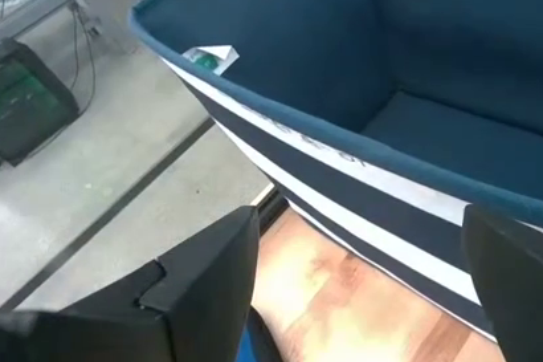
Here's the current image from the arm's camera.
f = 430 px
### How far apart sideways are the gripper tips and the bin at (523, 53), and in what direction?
Should be 167 mm to the right.

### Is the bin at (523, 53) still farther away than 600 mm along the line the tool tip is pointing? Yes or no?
No

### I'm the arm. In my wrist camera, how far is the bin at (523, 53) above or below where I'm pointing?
Approximately 5 mm up.

